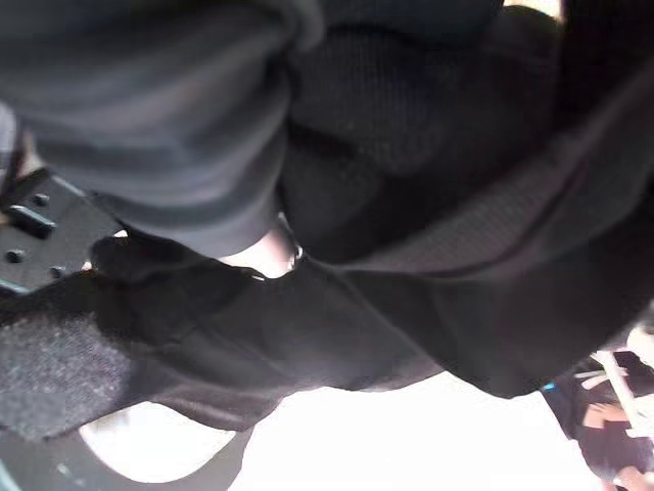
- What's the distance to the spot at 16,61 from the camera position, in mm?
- About 70 mm.
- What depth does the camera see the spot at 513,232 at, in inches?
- About 4.0 in.
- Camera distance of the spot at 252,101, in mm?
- About 89 mm.
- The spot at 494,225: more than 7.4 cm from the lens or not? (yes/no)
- Yes.
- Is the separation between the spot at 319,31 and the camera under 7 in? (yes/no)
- Yes.
